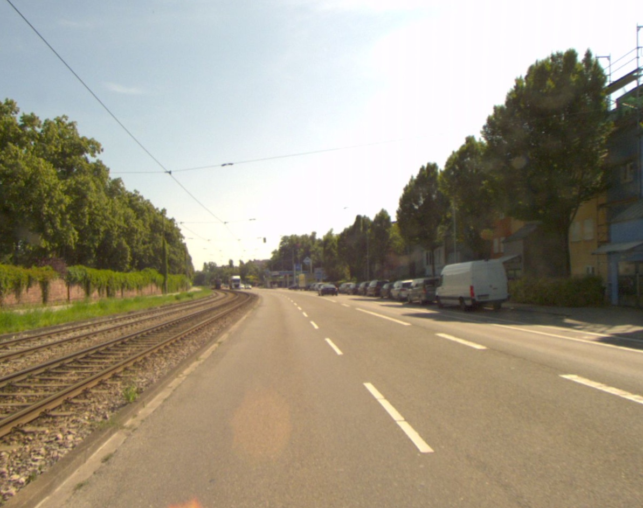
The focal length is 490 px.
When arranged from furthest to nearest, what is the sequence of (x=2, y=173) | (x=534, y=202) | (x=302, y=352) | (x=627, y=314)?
(x=2, y=173) → (x=534, y=202) → (x=627, y=314) → (x=302, y=352)

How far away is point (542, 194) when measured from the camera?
26.5 m

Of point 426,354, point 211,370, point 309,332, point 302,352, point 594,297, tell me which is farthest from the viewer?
point 594,297

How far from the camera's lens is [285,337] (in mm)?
14513

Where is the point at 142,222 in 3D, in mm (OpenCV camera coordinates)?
(-21934, -3670, 57744)

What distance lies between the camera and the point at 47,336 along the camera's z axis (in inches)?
585

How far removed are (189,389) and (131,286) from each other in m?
48.5

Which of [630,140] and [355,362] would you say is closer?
[355,362]

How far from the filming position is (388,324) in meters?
17.5

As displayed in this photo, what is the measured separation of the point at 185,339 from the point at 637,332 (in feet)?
45.8

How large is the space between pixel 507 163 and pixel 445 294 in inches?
315

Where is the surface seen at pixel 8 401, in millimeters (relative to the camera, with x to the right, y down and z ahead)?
(-4929, 2305, 7112)

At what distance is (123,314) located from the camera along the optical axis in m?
24.6

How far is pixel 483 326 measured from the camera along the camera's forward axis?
17392mm

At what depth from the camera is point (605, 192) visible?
25997 mm

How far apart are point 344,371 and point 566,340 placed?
803 centimetres

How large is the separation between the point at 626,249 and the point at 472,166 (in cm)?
1720

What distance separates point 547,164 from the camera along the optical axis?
25444 millimetres

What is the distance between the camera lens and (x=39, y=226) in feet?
110

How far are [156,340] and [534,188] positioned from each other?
20612 millimetres

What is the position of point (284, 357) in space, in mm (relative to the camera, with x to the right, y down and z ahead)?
(-849, 2256, 10428)

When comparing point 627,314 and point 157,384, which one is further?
point 627,314

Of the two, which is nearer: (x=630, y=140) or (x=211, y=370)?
(x=211, y=370)
